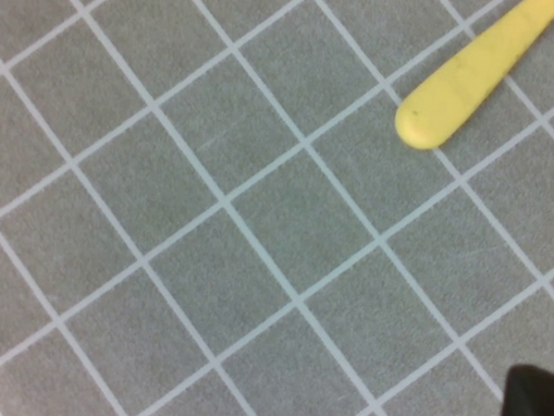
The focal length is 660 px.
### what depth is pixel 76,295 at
approximately 0.254 meters

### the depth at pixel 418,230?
approximately 0.251 meters

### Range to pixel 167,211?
approximately 0.257 meters

